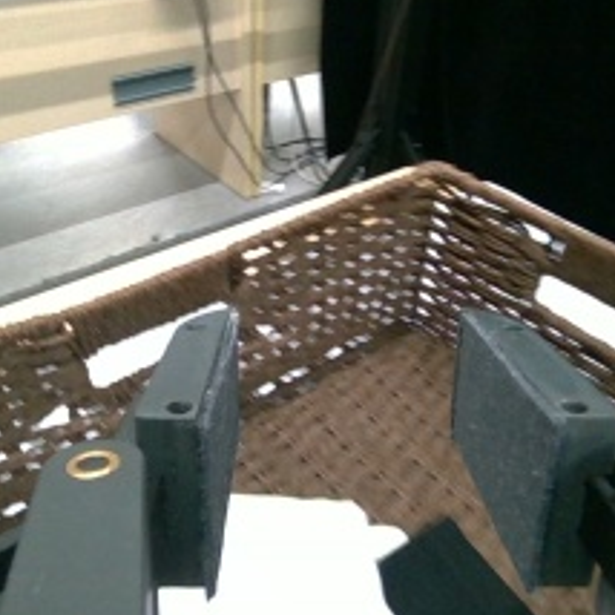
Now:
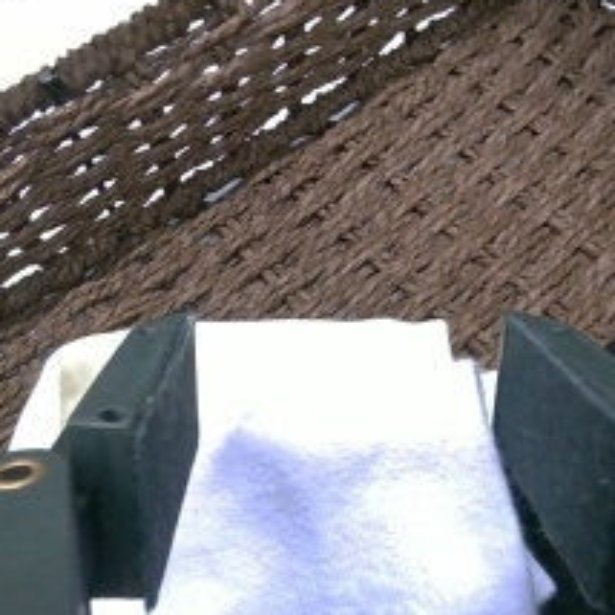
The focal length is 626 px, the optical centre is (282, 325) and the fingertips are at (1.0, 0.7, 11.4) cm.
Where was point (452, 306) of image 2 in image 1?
[362, 500]
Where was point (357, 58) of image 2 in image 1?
[316, 359]
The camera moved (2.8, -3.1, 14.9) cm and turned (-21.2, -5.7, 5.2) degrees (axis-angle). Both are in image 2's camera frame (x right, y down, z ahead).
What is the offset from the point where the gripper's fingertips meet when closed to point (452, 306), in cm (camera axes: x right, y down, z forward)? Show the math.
Same point in image 1: (362, 500)
Lens distortion: small
With the camera's turn undone = (362, 500) rotated by (21.2, 5.7, -5.2) degrees = (428, 254)
Parallax in y = 254 - 306 = -52 px
Pixels from centre = 254 - 325 = -71 px
Depth = (focal length * move down - pixels from centre * move ahead) / parallax = (626 * (-3.1) - (-71) * 14.9) / (-52) = (-1940.6 - (-1057.9)) / (-52) = -882.7 / (-52) = 17.0 cm
Right of the camera = (x - centre x) * depth / focal length = (452 - 282) * 17.0 / 626 = 4.6 cm
Down from the camera = (y - centre y) * depth / focal length = (306 - 325) * 17.0 / 626 = -0.5 cm
From the fingertips = (right, down, depth) - fingertips = (4.6, -0.5, 17.0) - (1.0, 0.7, 11.4) = (3.6, -1.2, 5.6) cm
Between the fingers? no
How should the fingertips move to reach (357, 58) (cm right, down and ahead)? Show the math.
Same point in image 1: (316, 359)
Lens distortion: small
With the camera's turn undone = (316, 359) rotated by (21.2, 5.7, -5.2) degrees = (375, 113)
Parallax in y = 113 - 58 = 55 px
Pixels from centre = 113 - 325 = -212 px
Depth = (focal length * move down - pixels from centre * move ahead) / parallax = (626 * (-3.1) - (-212) * 14.9) / 55 = (-1940.6 - (-3158.8)) / 55 = 1218.2 / 55 = 22.1 cm
Right of the camera = (x - centre x) * depth / focal length = (357 - 282) * 22.1 / 626 = 2.6 cm
Down from the camera = (y - centre y) * depth / focal length = (58 - 325) * 22.1 / 626 = -9.4 cm
From the fingertips = (right, down, depth) - fingertips = (2.6, -9.4, 22.1) - (1.0, 0.7, 11.4) = (1.6, -10.1, 10.7) cm
Between the fingers? no
